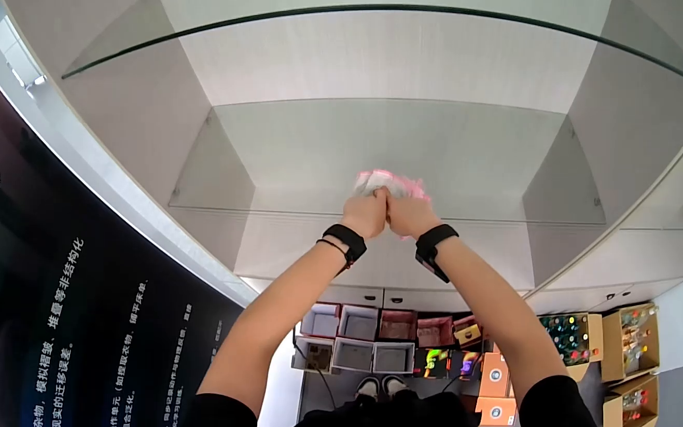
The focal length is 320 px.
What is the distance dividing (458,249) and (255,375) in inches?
10.98

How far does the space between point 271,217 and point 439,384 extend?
960 millimetres

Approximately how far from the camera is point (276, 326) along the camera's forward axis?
330mm

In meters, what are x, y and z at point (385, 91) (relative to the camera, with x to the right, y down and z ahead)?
(0.108, -0.294, 0.725)

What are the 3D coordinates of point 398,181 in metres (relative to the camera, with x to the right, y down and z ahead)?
(0.105, -0.058, 0.584)

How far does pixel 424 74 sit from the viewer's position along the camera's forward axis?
66.6cm

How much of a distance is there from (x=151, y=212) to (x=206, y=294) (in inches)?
15.35

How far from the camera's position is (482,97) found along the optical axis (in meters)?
0.71

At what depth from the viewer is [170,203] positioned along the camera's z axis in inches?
25.85

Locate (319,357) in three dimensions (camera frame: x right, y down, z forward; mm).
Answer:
(-99, 649, 1336)

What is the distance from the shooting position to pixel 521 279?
0.88 metres

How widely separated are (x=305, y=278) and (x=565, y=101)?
0.79 metres

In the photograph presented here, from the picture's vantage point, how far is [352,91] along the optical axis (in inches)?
28.83

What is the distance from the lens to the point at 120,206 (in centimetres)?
50.8

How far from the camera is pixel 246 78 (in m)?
0.72

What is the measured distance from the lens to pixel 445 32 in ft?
1.83
